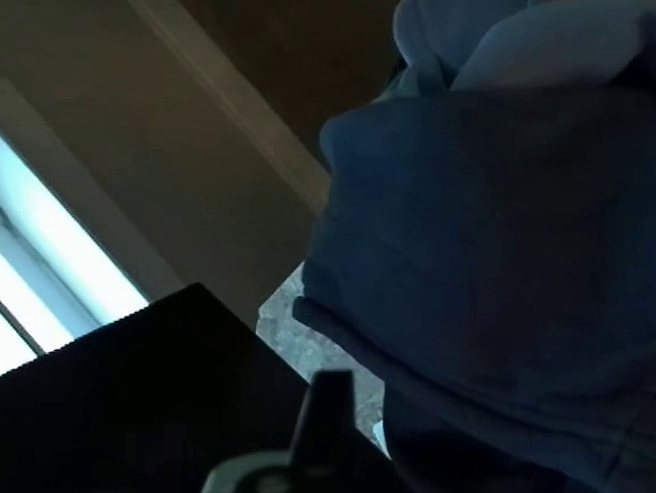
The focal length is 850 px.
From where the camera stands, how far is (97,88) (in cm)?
126.1

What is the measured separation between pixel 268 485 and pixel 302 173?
1.323 metres

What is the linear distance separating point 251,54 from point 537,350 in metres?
1.222

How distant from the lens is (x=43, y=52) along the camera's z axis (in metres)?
1.247

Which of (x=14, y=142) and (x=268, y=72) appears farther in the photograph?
(x=268, y=72)

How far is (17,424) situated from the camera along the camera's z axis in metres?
0.561

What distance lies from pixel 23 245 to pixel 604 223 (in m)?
0.878

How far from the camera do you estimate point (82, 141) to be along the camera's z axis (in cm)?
117.5

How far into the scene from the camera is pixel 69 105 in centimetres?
120.5

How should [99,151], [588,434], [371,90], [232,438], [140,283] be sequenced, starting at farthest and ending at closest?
[371,90], [99,151], [140,283], [232,438], [588,434]

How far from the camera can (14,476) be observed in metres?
0.529

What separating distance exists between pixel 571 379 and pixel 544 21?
14.9 centimetres

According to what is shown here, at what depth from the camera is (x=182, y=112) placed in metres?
1.347

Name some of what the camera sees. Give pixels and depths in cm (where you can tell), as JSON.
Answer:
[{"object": "jersey", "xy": [537, 239], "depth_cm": 34.0}, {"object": "tv stand", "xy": [283, 320]}]

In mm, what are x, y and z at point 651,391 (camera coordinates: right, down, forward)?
(125, 56, 314)

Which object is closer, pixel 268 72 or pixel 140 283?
pixel 140 283

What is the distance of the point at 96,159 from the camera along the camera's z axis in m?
1.166

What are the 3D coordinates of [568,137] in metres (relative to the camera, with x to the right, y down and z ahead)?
(0.101, -0.046, 0.349)
